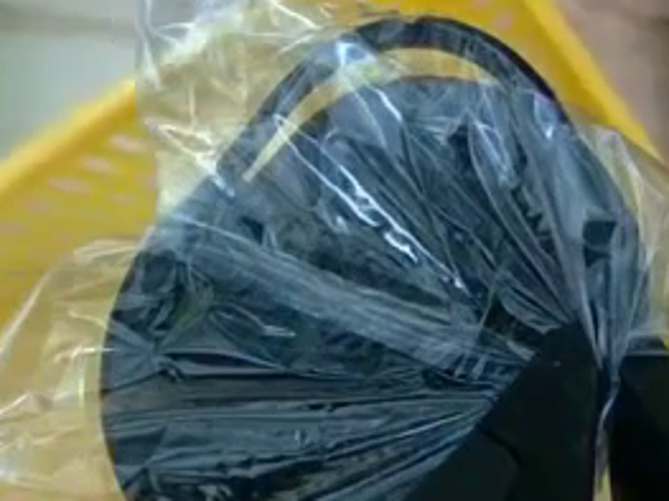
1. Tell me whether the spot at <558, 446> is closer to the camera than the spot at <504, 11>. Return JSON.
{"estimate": true}
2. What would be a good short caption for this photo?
Dark round item in clear plastic
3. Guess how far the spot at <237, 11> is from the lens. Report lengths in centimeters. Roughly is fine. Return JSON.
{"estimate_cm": 15}
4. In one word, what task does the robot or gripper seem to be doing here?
Picking
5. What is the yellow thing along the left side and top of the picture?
It looks like a yellow plastic basket or crate with holes in its side.
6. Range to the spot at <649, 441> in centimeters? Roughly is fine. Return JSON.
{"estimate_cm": 7}
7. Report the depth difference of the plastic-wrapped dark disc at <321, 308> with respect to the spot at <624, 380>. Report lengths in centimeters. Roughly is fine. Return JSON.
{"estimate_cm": 5}
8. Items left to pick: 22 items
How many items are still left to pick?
There are 22 items left to pick.
